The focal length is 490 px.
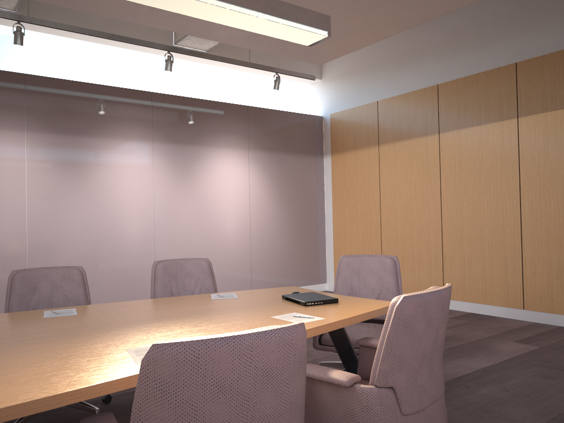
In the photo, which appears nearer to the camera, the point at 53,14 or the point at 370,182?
the point at 53,14

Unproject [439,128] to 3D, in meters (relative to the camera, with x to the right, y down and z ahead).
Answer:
(2.14, -1.12, 6.62)

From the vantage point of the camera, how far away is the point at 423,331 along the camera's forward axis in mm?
1921

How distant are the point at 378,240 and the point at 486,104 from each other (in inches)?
98.9

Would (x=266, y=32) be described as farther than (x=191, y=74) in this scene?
No

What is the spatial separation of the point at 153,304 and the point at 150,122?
4.23 m

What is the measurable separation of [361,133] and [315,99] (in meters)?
1.36

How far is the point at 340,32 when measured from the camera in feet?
15.9

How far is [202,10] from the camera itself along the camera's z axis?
267 centimetres

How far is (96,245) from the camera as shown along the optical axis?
6186 millimetres

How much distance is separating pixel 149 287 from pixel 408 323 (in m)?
5.27

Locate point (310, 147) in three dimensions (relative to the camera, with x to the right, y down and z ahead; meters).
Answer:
(0.49, -1.10, 8.35)

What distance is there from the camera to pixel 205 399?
1251 millimetres

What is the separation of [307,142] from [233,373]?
7248 mm

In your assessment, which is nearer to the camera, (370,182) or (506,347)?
(506,347)

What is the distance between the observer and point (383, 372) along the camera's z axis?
1.87m

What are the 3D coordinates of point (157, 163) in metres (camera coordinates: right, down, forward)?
(-1.71, -0.66, 6.71)

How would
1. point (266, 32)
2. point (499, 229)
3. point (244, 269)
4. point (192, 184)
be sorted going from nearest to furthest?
point (266, 32), point (499, 229), point (192, 184), point (244, 269)

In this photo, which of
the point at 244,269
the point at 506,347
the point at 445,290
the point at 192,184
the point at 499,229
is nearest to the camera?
the point at 445,290

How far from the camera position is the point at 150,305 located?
2921 mm

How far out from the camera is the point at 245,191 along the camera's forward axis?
7.55 metres

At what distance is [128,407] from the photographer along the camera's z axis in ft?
10.8

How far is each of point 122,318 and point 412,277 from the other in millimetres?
5227
